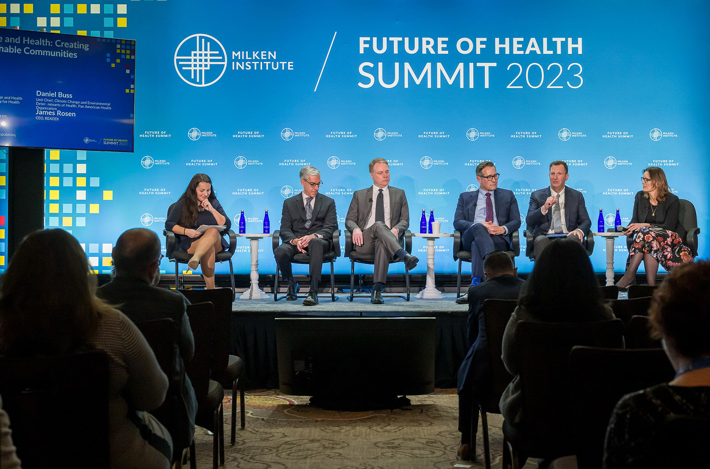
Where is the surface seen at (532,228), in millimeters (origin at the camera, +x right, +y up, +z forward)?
(1751, 57, 5758)

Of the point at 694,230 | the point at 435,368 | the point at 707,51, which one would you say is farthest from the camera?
the point at 707,51

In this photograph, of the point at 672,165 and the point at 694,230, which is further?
the point at 672,165

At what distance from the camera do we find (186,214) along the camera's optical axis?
543 centimetres

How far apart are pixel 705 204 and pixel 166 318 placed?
6.71 m

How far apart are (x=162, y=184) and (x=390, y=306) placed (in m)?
3.51

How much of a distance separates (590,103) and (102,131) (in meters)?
5.18

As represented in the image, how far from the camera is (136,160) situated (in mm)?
6754

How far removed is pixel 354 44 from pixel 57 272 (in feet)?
19.3

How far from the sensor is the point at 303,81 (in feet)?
22.1

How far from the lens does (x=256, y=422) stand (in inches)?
138

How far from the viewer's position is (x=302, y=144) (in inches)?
267

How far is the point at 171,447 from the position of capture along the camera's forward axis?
166cm

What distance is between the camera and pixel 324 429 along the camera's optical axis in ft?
10.8

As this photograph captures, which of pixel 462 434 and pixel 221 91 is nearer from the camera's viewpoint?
pixel 462 434

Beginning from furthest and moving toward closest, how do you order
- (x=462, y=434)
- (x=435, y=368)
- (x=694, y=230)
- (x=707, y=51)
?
(x=707, y=51) > (x=694, y=230) > (x=435, y=368) > (x=462, y=434)

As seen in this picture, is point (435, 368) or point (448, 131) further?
point (448, 131)

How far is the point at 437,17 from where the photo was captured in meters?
6.70

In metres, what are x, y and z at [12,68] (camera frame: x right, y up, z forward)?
(-2.77, 1.34, 4.72)

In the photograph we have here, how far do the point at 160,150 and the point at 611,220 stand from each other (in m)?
5.24

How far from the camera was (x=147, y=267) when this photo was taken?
2066 millimetres

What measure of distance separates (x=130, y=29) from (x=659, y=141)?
6.19m

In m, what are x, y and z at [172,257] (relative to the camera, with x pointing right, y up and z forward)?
(-1.66, -0.21, 5.32)
